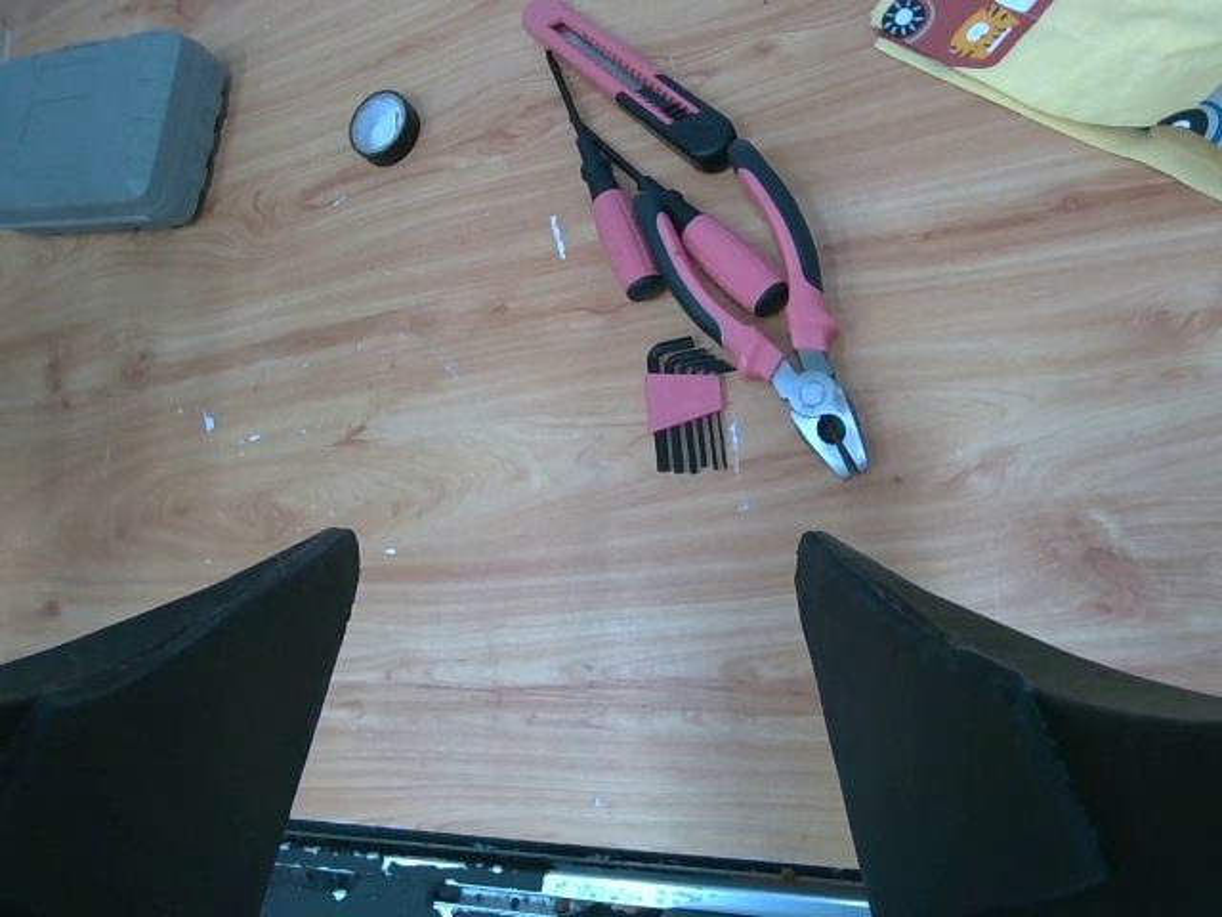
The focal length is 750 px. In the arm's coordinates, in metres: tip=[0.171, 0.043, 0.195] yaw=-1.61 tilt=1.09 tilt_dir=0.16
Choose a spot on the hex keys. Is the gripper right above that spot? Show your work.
Hex keys: pixel (684, 402)
Going straight down, the gripper lands at: (750, 575)
Error right in the picture ≈ -0.026 m
Error up in the picture ≈ 0.078 m
Picture right, in the arm's axes = (cos(yaw), sin(yaw)) = (cos(-1.61), sin(-1.61)) = (-0.039, -0.999)
Picture up, in the arm's axes = (-sin(yaw), cos(yaw)) = (0.999, -0.039)
Move = error right × picture right + error up × picture up = -0.026 × (-0.039, -0.999) + 0.078 × (0.999, -0.039) = (0.079, 0.023) m
Goal = tip + move = (0.171, 0.043) + (0.079, 0.023) = (0.250, 0.066) m
Length of the move = √(0.079² + 0.023²) = 0.082 m
Lined up (within 0.02 m)? 0.082 ≥ 0.02, so no
